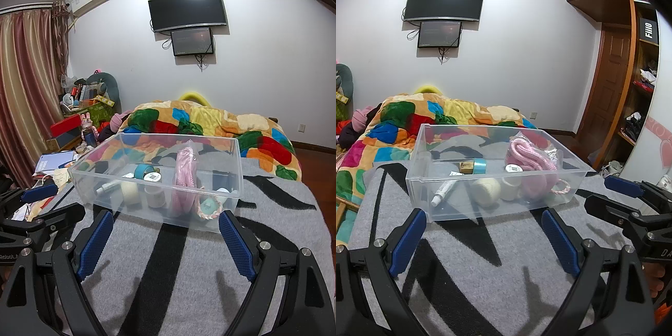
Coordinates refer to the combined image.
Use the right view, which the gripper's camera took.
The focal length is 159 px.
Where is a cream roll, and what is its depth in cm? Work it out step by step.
Position in the image: (487, 191)
Endpoints: (473, 197), (500, 186)
Span in pixels = √((500 - 473)² + (197 - 186)²) = 29 px
Actual span ≈ 3.3 cm
Distance from the camera = focal length · actual span / span in pixels = 159 · 3.3 / 29 = 18.1 cm
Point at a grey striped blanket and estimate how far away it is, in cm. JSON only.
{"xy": [472, 258], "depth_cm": 15.4}
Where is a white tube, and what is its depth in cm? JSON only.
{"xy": [443, 192], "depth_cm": 16.0}
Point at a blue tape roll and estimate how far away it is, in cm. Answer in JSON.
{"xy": [479, 165], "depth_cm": 24.4}
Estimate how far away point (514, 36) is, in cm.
124.9
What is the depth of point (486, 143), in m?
0.31
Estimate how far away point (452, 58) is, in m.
1.29
